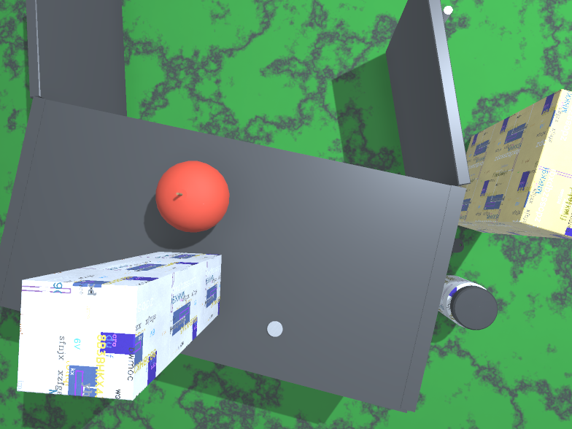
Quick one: how much further out is the jar seen at (468, 303) than the coin seen at (274, 328)? Give it in inches. Tell me briefly.
Answer:
3.8 in farther.
For the box seen at (114, 322) and the spot at (448, 107), which is farther from the camera? Answer in a sentence.
Answer:
The spot at (448, 107) lies farther out.
the depth at the spot at (154, 292)? Give it in inches. Tell me briefly.
Answer:
Roughly 9.6 in from the viewpoint.
If I'm looking through this camera, how far away is the spot at (351, 29)? Give it in inches. Answer in a sentence.
Answer:
Its depth is about 24.7 in.
How far is the jar seen at (468, 303) located from the box seen at (114, 322)? Give it in inches. Answer in a sentence.
Answer:
I get 18.6 in.
depth from camera for the spot at (533, 101)
Give it in inches. Tell me briefly.
Answer:
Depth: 23.7 in.
